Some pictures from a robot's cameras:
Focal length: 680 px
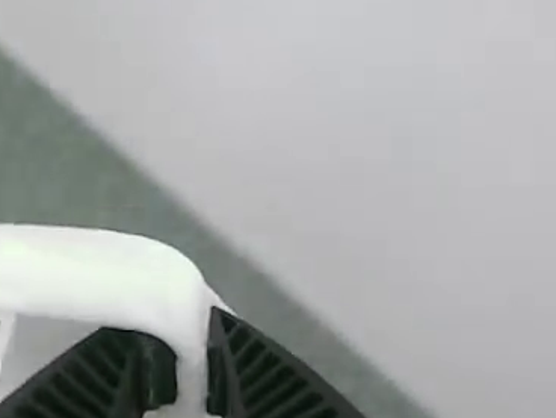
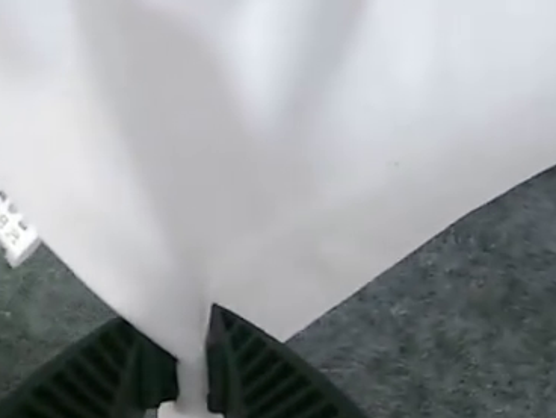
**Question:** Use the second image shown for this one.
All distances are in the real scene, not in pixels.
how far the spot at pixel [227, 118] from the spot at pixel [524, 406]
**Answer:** Around 5.3 in.

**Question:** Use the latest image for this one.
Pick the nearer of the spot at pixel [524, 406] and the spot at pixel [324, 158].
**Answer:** The closer one is the spot at pixel [324, 158].

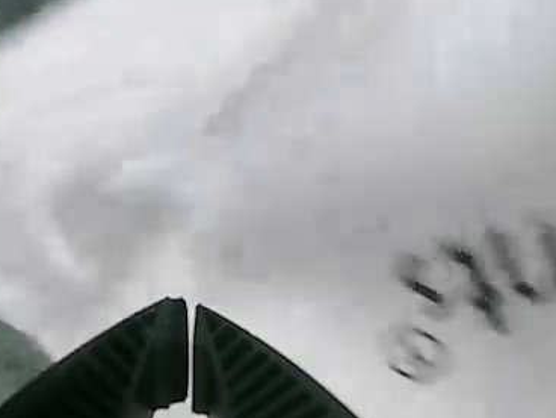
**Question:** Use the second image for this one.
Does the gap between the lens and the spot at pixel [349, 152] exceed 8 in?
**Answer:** nope

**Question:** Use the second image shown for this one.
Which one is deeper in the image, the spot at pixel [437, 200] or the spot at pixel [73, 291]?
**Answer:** The spot at pixel [73, 291] is the farther one.

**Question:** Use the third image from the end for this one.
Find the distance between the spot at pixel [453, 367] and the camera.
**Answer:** The depth is 22.7 in.

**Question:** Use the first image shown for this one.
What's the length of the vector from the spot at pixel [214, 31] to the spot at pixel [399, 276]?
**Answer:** The distance is about 9.3 in.

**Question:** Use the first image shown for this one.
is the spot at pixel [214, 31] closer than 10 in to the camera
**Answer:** nope

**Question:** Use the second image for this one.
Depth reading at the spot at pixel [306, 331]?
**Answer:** Close to 8.3 in.

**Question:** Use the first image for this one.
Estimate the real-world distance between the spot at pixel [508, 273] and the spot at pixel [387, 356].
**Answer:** About 5.6 in apart.

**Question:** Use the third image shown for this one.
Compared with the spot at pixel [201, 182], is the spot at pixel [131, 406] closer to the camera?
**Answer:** yep

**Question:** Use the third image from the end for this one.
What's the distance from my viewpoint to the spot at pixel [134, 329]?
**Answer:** Depth: 4.9 in.

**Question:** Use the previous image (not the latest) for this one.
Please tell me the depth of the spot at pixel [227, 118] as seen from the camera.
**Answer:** 6.3 in from the camera.

